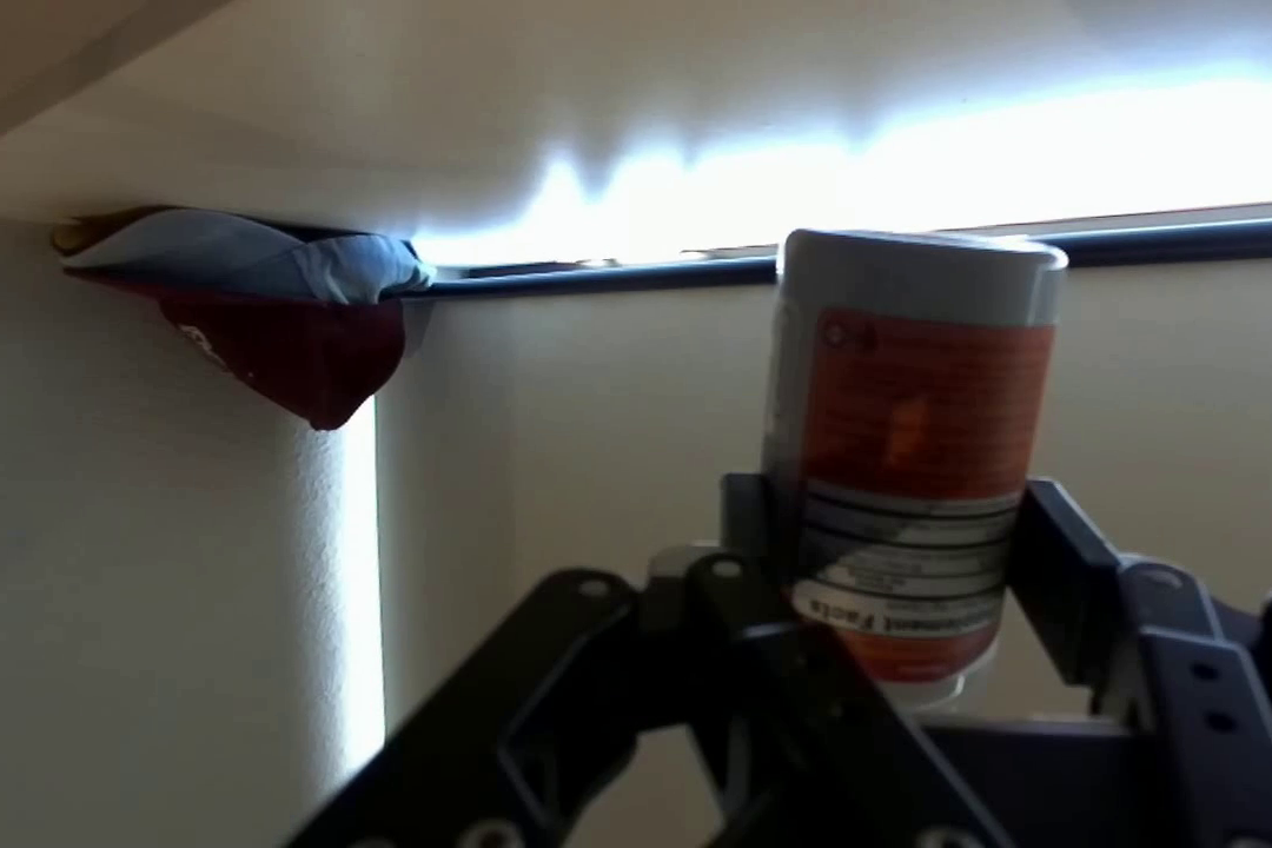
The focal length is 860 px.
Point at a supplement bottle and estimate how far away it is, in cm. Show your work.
Position in the image: (919, 448)
Opposite edges: (763, 456), (1025, 479)
Size in the image = √((1025 − 763)² + (479 − 456)²) = 263 px
Physical size ≈ 4.5 cm
Distance = focal length × physical size ÷ size in the image = 860 × 4.5 ÷ 263 = 14.7 cm
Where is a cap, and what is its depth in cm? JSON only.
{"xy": [297, 353], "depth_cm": 72.9}
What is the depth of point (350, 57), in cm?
31.0
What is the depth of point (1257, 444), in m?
0.430
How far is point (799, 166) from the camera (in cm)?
45.4
